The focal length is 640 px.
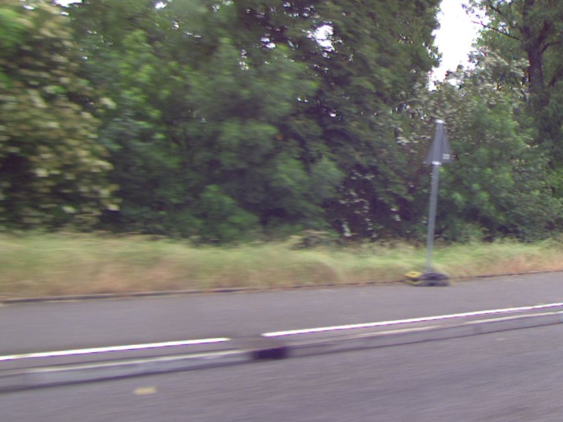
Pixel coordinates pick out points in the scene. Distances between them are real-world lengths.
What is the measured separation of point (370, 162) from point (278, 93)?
16.3 ft

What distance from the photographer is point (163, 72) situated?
48.3ft

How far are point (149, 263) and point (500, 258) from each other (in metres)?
8.22

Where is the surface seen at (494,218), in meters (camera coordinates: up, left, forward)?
(-0.20, -6.25, 18.20)

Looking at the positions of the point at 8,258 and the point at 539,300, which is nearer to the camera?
the point at 8,258

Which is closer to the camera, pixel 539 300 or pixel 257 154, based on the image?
pixel 539 300

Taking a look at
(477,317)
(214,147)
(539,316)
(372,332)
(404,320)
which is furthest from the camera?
(214,147)

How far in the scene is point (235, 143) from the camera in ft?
46.1

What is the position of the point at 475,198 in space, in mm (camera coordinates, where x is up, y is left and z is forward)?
(344, -5425, 17462)

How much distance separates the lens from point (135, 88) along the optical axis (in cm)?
1410

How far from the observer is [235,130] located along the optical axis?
13802 mm

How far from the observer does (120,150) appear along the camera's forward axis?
14.6 metres

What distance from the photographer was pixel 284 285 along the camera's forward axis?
10.2 meters

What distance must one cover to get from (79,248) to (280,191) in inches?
273

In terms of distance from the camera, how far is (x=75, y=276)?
362 inches

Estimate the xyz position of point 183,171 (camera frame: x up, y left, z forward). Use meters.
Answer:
(0.86, 2.21, 15.30)

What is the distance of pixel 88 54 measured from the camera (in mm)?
13547

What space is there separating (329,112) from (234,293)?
795 cm

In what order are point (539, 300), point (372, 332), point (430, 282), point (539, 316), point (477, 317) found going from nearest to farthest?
point (372, 332) → point (477, 317) → point (539, 316) → point (539, 300) → point (430, 282)

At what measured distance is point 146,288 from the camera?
30.5 ft

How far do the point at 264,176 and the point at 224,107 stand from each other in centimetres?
191

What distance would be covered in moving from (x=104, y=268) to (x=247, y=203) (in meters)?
6.84

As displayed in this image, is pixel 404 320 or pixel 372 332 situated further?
pixel 404 320
